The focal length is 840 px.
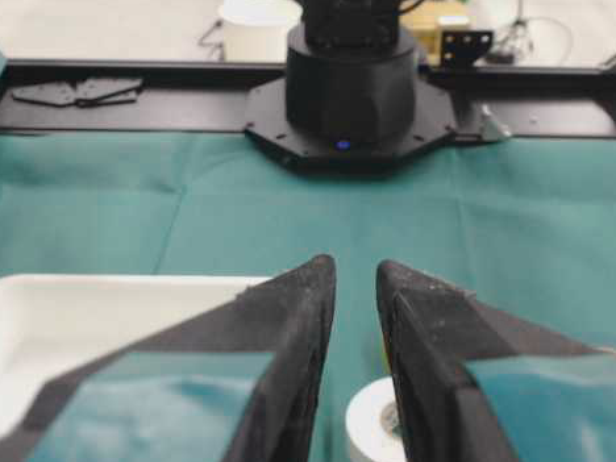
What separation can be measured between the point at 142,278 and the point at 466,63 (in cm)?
53.0

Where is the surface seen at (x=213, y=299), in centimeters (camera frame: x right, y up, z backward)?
(-6.4, -4.6, -56.9)

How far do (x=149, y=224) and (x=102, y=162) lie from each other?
11.8cm

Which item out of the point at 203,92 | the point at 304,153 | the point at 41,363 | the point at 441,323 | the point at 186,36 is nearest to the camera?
the point at 441,323

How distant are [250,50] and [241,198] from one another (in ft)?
5.668

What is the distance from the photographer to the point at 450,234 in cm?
69.1

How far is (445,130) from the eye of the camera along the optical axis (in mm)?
799

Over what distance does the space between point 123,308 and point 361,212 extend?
0.773 ft

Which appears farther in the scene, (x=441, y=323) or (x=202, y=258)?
(x=202, y=258)

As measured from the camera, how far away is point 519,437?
3.03 inches

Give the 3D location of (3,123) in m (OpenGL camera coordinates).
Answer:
(-0.313, 0.111, -0.870)

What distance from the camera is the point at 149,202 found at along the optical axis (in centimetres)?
73.4

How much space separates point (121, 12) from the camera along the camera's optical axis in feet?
12.153

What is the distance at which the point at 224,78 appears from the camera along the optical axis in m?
0.945

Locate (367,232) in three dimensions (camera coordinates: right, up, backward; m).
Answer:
(0.050, -0.001, -0.695)

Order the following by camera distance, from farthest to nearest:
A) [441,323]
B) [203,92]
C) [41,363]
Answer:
[203,92]
[41,363]
[441,323]

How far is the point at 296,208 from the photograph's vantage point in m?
0.727

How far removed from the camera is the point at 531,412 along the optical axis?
0.261ft

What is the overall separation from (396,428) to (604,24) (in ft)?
10.846

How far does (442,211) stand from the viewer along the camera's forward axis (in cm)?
72.2

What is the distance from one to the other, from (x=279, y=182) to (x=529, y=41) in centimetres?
271.5

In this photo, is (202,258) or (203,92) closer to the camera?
(202,258)

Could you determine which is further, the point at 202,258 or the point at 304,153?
the point at 304,153
